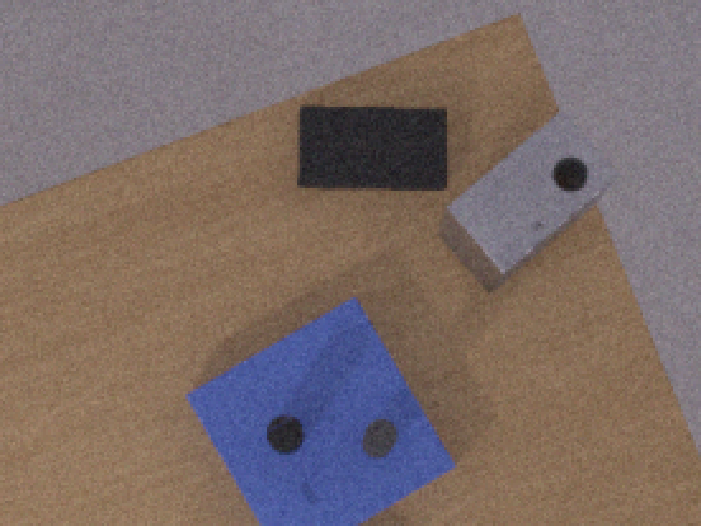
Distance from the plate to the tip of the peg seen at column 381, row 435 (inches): 3 inches
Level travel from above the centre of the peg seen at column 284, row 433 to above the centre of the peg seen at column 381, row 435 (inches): 2 inches
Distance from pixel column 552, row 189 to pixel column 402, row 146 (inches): 4 inches
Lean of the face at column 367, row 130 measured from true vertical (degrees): 90°
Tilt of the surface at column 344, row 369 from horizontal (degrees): 0°
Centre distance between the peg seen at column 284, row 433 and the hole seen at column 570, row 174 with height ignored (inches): 9 inches
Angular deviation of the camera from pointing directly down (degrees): 10°
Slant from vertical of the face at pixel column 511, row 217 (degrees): 90°
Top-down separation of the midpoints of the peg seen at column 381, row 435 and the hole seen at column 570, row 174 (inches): 7 inches
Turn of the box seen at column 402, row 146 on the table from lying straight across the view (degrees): 1°
